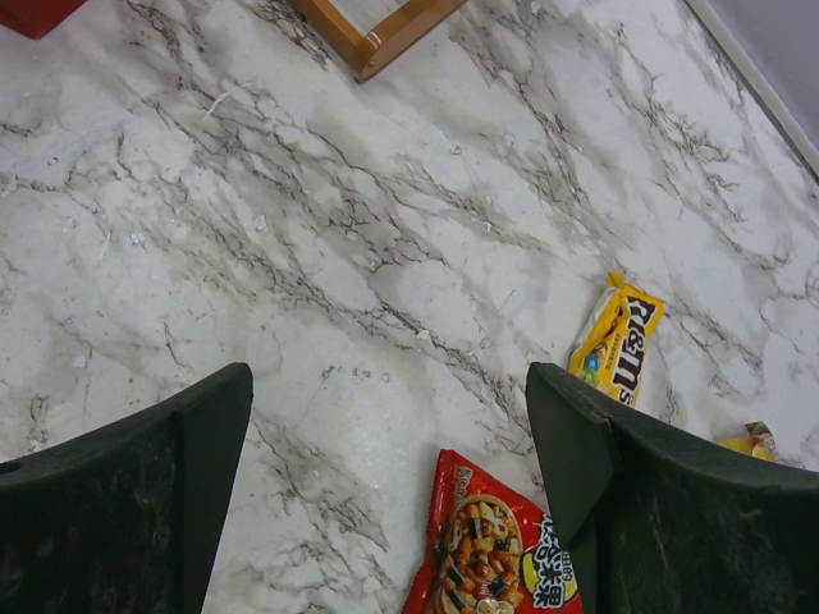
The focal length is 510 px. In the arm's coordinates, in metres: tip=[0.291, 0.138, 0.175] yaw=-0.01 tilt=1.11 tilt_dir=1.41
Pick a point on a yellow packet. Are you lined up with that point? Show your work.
Yellow packet: pixel (616, 346)
Spot straight below the gripper: (317, 393)
Offset right in the image: about 0.195 m
Offset up in the image: about 0.030 m
Image right, in the arm's axes = (cos(yaw), sin(yaw)) = (cos(-0.01), sin(-0.01)) = (1.000, -0.010)
Image up, in the arm's axes = (-sin(yaw), cos(yaw)) = (0.010, 1.000)
Move = offset right * image right + offset up * image up = 0.195 * (1.000, -0.010) + 0.030 * (0.010, 1.000) = (0.195, 0.028) m
Goal = tip + move = (0.291, 0.138) + (0.195, 0.028) = (0.486, 0.166) m
Distance to move = sqrt(0.195^2 + 0.028^2) = 0.197 m
Lined up (within 0.02 m)? 0.197 >= 0.02, so no
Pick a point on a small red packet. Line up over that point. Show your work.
Small red packet: pixel (493, 550)
Spot straight below the gripper: (317, 393)
Offset right in the image: about 0.089 m
Offset up in the image: about -0.085 m
Image right, in the arm's axes = (cos(yaw), sin(yaw)) = (cos(-0.01), sin(-0.01)) = (1.000, -0.010)
Image up, in the arm's axes = (-sin(yaw), cos(yaw)) = (0.010, 1.000)
Move = offset right * image right + offset up * image up = 0.089 * (1.000, -0.010) + (-0.085) * (0.010, 1.000) = (0.088, -0.086) m
Goal = tip + move = (0.291, 0.138) + (0.088, -0.086) = (0.379, 0.052) m
Distance to move = sqrt(0.088^2 + (-0.086)^2) = 0.123 m
Lined up to begin with (within 0.02 m)? 0.123 >= 0.02, so no
